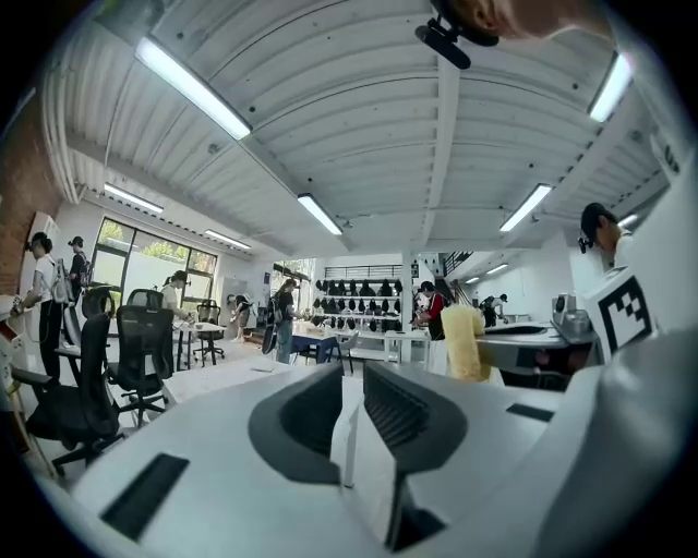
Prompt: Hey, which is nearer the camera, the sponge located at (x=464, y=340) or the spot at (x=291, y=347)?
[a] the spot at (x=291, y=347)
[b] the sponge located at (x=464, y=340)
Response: [b]

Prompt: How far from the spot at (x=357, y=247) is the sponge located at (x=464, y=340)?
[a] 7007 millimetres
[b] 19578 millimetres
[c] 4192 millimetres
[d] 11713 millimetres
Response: [c]

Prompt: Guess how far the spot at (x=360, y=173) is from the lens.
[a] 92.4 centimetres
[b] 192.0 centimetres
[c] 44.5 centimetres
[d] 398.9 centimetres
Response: [b]

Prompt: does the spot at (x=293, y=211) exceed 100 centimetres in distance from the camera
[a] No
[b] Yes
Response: [b]

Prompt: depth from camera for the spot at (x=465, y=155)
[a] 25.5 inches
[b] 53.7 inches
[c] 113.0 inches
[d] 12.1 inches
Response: [b]

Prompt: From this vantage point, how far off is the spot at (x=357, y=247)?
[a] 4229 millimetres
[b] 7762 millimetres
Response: [a]

